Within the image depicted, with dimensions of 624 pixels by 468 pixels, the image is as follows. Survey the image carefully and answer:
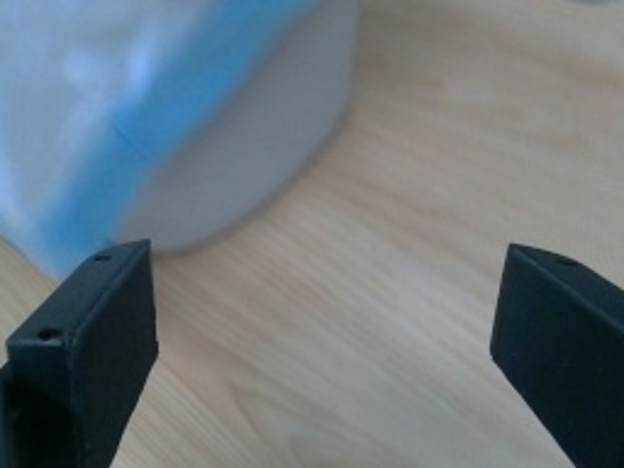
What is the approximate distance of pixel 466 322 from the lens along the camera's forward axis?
9.19 inches

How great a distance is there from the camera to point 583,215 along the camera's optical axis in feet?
0.89

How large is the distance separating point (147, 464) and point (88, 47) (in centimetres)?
14.8

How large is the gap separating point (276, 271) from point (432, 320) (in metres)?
0.07

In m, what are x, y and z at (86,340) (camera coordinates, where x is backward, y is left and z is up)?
(-0.070, 0.031, -0.015)

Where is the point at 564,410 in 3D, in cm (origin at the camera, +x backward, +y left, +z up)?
(-8.6, -4.0, -2.8)

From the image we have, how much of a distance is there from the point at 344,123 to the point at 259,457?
0.20 m

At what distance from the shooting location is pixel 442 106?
32.4 cm

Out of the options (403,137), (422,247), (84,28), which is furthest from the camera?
(403,137)

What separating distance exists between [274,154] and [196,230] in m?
0.05

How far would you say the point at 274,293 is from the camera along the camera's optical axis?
0.796 ft

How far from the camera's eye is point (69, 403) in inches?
2.66

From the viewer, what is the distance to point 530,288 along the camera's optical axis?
0.315 ft

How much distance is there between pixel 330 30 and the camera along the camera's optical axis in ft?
0.81

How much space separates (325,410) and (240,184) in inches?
4.22

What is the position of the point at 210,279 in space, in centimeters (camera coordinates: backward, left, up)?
(-24.7, 4.8, -2.1)

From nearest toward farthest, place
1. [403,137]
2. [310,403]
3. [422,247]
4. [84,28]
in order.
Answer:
[84,28]
[310,403]
[422,247]
[403,137]

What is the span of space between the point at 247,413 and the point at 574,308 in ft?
0.50

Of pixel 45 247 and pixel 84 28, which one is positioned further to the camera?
pixel 45 247

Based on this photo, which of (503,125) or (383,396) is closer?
(383,396)

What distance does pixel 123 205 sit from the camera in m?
0.17

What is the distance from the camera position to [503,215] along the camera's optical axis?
27.1 cm

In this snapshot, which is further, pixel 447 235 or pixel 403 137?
pixel 403 137
